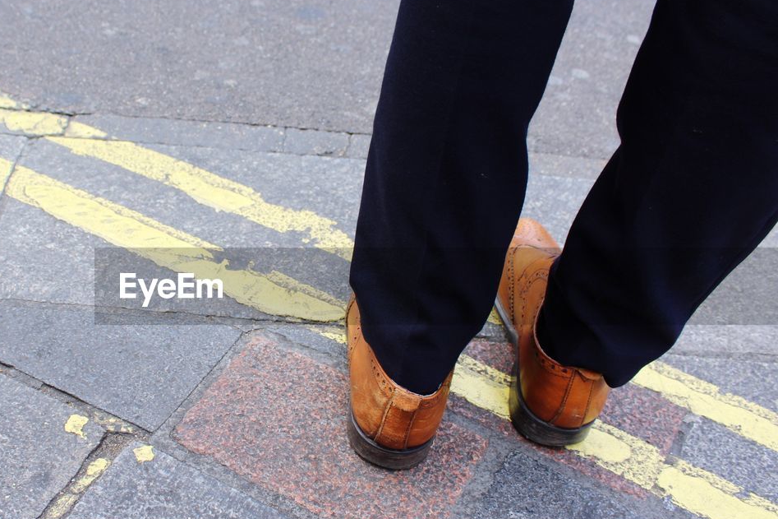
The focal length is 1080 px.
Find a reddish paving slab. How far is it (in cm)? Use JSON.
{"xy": [316, 456], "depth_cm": 101.7}
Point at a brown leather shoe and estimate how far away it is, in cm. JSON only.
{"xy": [536, 373], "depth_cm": 101.8}
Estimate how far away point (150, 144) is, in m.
1.430
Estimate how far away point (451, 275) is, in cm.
90.3
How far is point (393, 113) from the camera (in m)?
0.855
